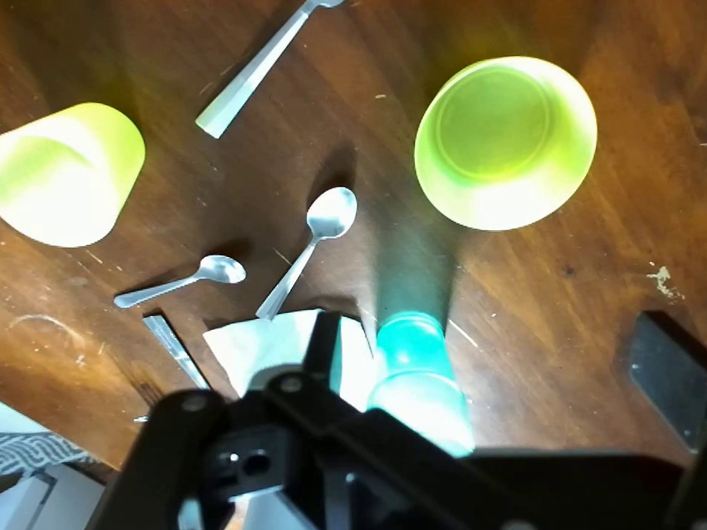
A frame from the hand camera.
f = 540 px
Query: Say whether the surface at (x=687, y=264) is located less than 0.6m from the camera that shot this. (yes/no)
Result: Yes
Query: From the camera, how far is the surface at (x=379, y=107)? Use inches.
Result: Estimated at 15.2in.
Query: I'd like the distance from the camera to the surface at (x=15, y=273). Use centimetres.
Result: The surface at (x=15, y=273) sits about 47.9cm away.
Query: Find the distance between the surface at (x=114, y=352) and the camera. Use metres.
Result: Depth: 0.530m.
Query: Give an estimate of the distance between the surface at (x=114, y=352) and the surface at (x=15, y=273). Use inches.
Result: I'd say 4.3in.
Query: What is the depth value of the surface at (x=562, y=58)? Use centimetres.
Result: Looks like 36.1cm.
